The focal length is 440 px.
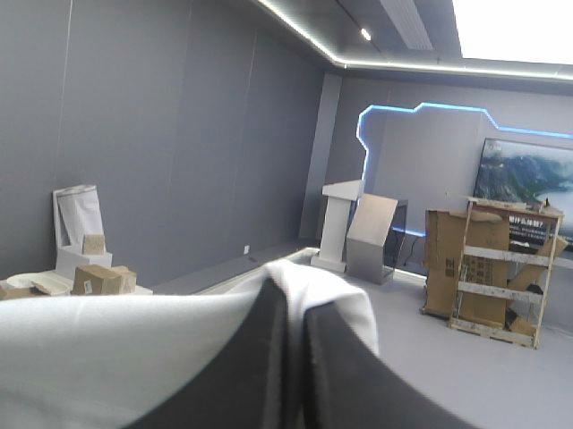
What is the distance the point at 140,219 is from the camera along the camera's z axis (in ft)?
11.338

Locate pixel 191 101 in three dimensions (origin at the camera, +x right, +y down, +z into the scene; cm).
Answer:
(-79.8, -77.0, 371.1)

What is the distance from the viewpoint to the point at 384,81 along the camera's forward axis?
5.897 metres

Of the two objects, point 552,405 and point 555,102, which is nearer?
point 552,405

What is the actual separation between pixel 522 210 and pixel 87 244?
369.2 cm

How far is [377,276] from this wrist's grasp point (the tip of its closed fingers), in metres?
5.557

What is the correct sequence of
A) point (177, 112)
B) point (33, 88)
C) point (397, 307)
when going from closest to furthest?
point (33, 88) < point (177, 112) < point (397, 307)

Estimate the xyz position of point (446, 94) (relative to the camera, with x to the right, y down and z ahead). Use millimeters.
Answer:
(1953, -1210, 5432)

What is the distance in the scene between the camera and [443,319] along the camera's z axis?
4524 mm

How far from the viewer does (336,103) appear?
20.712 ft

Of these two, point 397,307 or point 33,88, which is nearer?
point 33,88

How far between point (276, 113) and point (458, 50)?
204.4 centimetres

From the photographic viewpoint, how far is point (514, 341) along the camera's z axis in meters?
4.164

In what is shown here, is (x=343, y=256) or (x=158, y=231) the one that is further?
(x=343, y=256)

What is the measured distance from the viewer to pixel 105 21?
2.791 meters

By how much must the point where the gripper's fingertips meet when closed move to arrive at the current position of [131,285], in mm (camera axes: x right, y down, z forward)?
(-846, 472, 2296)

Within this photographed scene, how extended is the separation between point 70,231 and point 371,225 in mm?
3526

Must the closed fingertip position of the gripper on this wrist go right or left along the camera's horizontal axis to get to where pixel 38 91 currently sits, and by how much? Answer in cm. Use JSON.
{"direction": "left", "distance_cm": 139.0}

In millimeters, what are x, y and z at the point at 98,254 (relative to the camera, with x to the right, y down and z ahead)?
(-1056, 346, 2507)

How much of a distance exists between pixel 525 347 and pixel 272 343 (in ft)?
15.829

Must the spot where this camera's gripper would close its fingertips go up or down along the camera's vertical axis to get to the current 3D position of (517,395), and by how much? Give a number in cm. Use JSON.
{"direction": "down", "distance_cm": 141.5}

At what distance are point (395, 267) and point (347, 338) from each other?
624.9 centimetres

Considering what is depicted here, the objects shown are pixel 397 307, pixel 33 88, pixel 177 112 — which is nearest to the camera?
pixel 33 88

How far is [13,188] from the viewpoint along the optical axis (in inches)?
97.79

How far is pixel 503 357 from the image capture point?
3.831 m

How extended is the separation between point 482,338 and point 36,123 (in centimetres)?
405.5

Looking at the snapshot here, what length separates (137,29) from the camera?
3.041 meters
